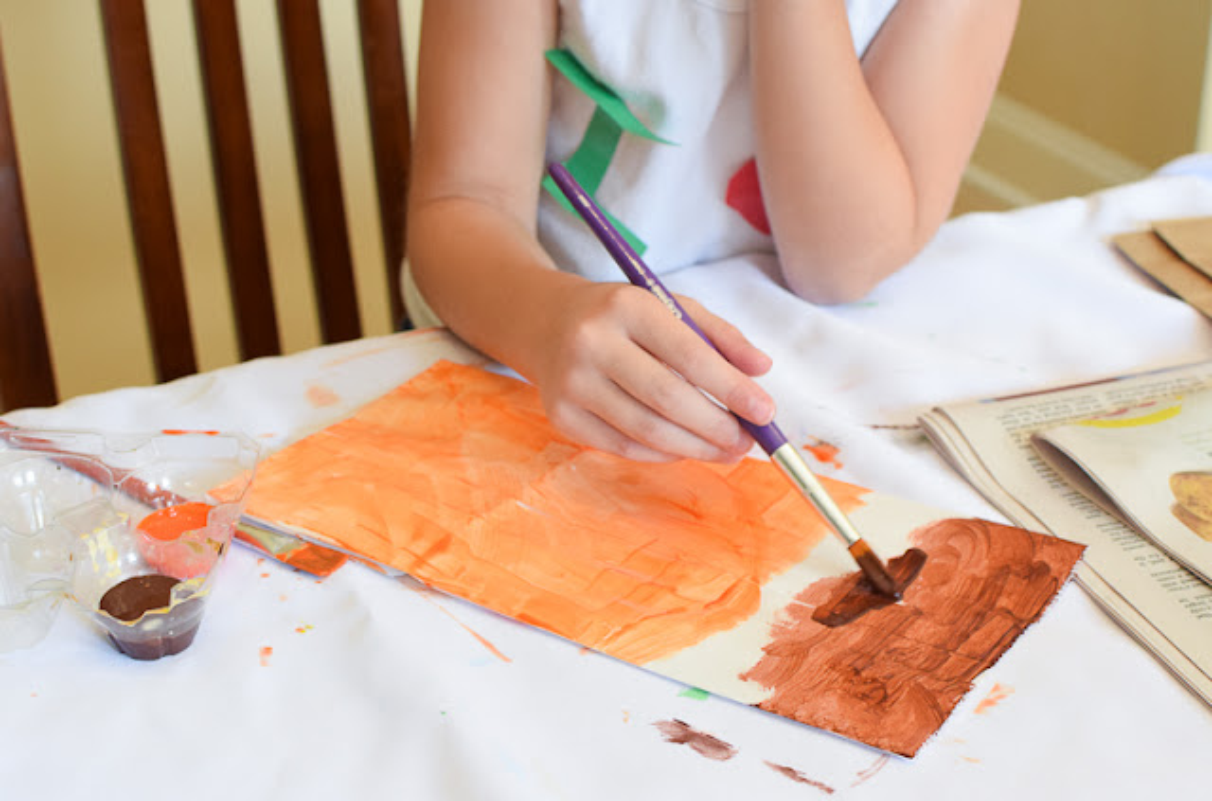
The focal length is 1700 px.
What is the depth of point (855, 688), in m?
0.49
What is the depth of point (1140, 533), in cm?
56.6
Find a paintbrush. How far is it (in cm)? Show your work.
Location: (756, 432)
Edges: (552, 163), (896, 595)
Size in pixels = √((896 - 552)² + (595 - 163)²) = 552 px
Actual size ≈ 18.2 cm
Distance = focal length · actual size / size in pixels = 1700 · 18.2 / 552 = 56.1 cm
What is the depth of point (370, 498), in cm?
57.7
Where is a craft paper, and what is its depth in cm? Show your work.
Location: (663, 557)
Edges: (266, 461), (1010, 642)
Size in pixels = √((1010 - 266)² + (642 - 461)²) = 766 px
Actual size ≈ 24.9 cm
Distance = focal length · actual size / size in pixels = 1700 · 24.9 / 766 = 55.3 cm
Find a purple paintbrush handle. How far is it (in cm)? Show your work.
Location: (646, 279)
Edges: (552, 165), (779, 445)
Size in pixels = √((779 - 552)² + (445 - 165)²) = 360 px
Actual size ≈ 12.9 cm
Distance = focal length · actual size / size in pixels = 1700 · 12.9 / 360 = 60.9 cm
